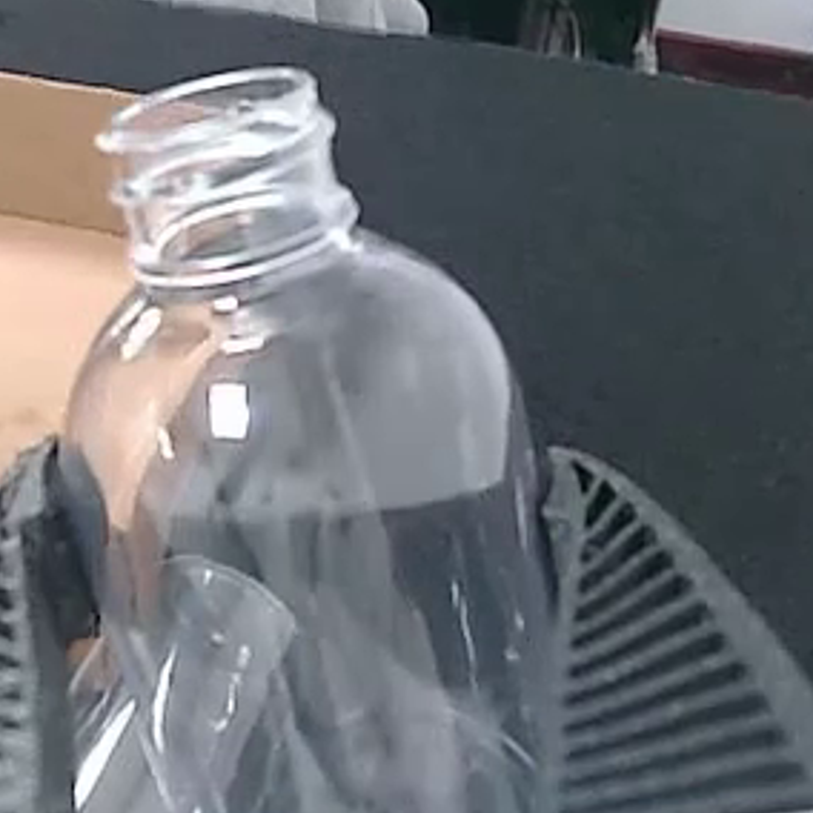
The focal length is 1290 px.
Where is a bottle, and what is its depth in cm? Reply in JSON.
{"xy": [302, 442], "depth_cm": 11.1}
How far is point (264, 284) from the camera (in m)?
0.112
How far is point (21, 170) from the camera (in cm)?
39.8
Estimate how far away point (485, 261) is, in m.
0.403
